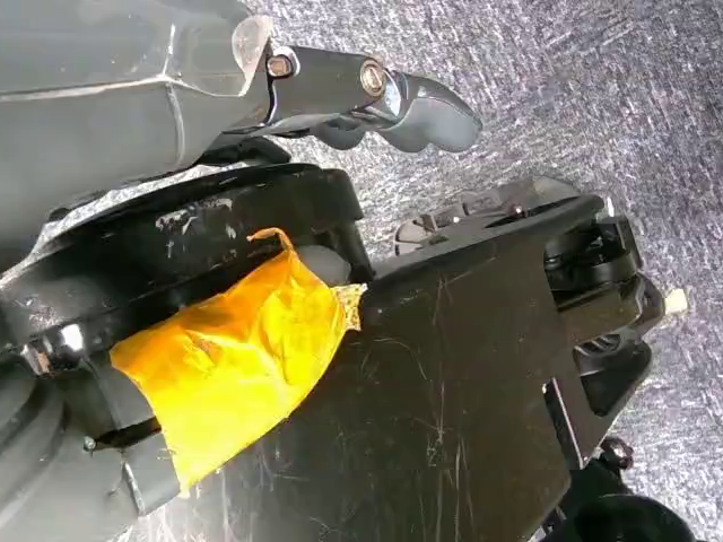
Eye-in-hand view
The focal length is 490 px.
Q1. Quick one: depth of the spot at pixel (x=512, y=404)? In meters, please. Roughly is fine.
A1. 0.13 m

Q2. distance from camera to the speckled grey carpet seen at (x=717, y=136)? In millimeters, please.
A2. 344 mm

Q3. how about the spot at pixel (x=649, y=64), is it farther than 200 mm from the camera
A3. yes

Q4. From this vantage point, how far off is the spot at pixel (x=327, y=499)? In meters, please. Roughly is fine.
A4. 0.10 m

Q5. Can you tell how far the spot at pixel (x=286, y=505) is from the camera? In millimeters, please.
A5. 96 mm

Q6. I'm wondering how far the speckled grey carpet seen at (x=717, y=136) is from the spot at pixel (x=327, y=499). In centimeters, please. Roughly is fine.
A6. 37 cm

